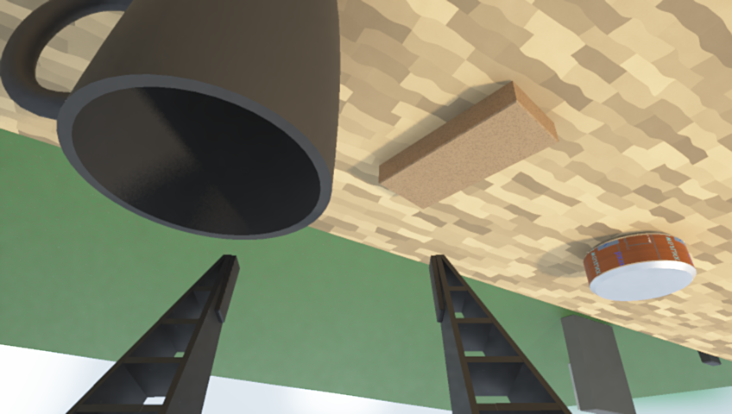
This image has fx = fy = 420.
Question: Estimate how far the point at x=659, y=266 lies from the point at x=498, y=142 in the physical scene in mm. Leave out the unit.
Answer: 210

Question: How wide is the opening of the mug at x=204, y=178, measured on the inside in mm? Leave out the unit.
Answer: 81

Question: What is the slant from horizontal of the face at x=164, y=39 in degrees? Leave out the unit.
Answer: 90

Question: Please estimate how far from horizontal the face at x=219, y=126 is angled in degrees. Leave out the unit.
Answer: 87

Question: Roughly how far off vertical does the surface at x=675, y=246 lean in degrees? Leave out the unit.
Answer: 0

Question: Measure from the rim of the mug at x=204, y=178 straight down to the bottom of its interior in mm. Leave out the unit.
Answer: 108

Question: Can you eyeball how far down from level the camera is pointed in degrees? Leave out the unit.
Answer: 33

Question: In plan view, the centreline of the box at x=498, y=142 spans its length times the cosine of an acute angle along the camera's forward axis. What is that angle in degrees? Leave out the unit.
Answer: 41

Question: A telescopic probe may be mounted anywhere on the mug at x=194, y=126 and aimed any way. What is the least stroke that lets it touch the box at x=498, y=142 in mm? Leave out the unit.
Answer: 90

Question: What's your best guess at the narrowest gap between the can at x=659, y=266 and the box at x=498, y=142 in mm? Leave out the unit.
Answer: 170

